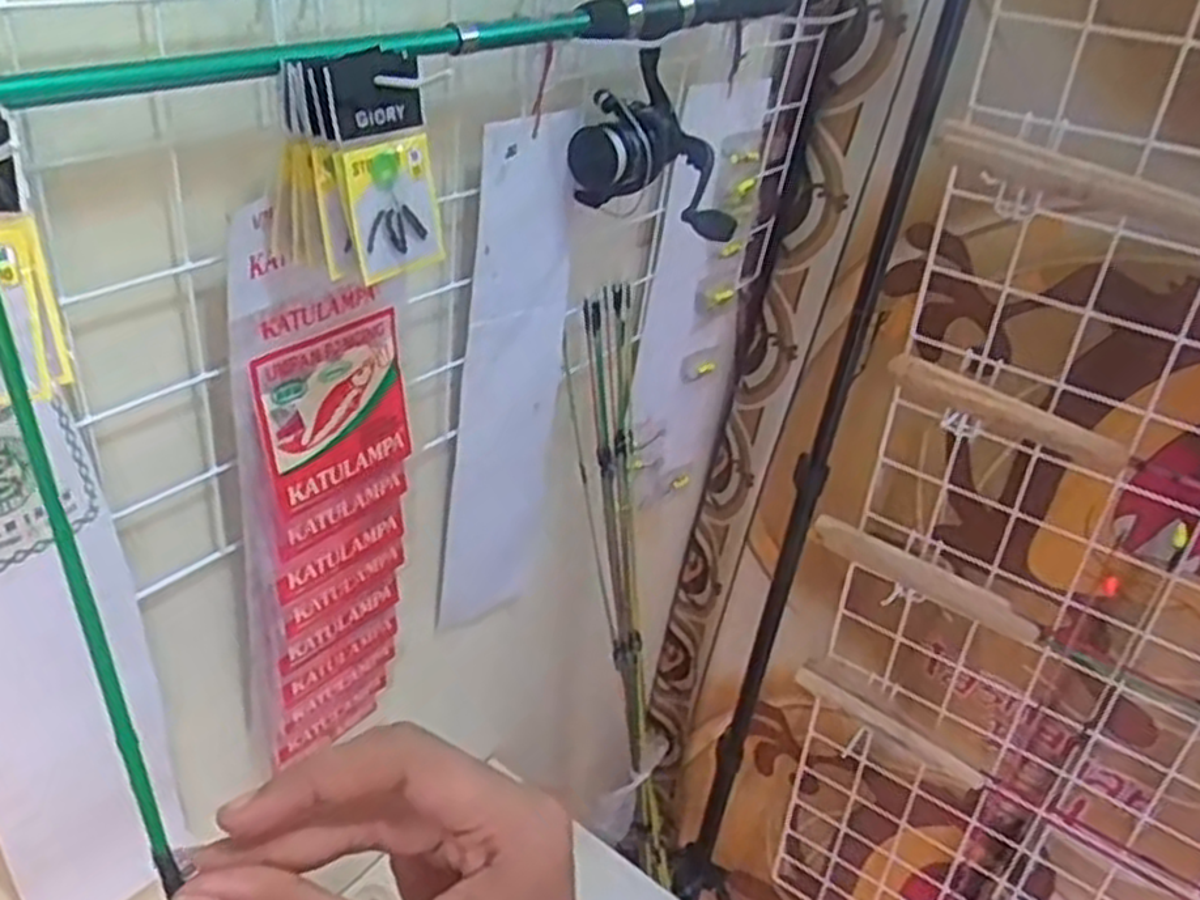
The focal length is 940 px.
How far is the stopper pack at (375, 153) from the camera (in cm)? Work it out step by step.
Edges: (365, 53), (398, 275)
Real size ~ 10.4 cm
Apparent size = sqrt((398 - 365)**2 + (275 - 53)**2) = 224 px
Depth = focal length * real size / apparent size = 940 * 10.4 / 224 = 43.6 cm
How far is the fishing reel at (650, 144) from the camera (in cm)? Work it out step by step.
Edges: (644, 48), (726, 242)
Real size ~ 14.0 cm
Apparent size = sqrt((726 - 644)**2 + (242 - 48)**2) = 211 px
Depth = focal length * real size / apparent size = 940 * 14.0 / 211 = 62.4 cm
